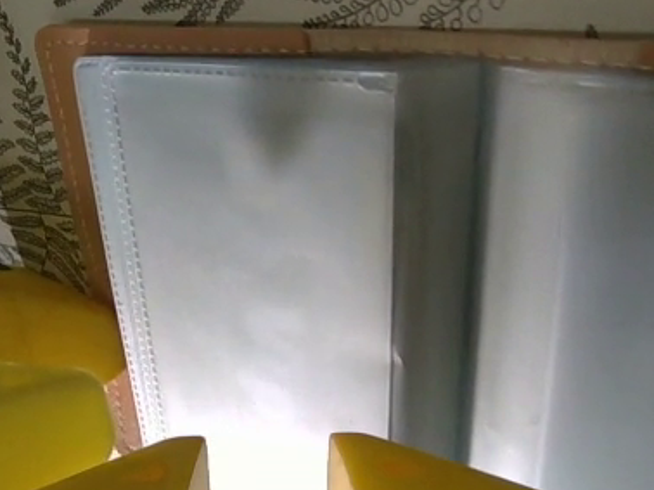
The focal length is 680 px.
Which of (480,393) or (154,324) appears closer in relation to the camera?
(480,393)

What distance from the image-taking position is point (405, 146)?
0.091 m

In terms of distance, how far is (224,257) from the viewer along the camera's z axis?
0.114 m

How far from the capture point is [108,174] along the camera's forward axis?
12.2cm

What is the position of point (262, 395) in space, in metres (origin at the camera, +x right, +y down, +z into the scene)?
(-0.012, 0.027, 0.122)

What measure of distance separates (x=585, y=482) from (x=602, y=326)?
25mm

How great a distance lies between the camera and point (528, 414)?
100 millimetres

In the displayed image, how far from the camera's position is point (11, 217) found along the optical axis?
15.6cm

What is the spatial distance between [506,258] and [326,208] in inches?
1.02

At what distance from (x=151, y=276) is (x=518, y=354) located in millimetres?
67

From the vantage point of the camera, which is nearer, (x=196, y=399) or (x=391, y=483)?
(x=391, y=483)

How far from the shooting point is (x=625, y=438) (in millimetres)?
94

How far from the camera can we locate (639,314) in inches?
3.44

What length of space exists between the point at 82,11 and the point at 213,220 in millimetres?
49

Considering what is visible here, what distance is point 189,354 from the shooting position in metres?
0.128

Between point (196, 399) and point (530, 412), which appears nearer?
point (530, 412)

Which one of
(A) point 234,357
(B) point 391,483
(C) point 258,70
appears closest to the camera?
(B) point 391,483

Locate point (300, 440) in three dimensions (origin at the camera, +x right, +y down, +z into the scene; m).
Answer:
(-0.005, 0.034, 0.121)

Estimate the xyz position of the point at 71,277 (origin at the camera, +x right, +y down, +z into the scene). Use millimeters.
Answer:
(-60, 8, 153)

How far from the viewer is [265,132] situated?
100 millimetres

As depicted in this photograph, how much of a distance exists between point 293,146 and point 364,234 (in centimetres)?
1.6

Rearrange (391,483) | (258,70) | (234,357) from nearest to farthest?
(391,483), (258,70), (234,357)
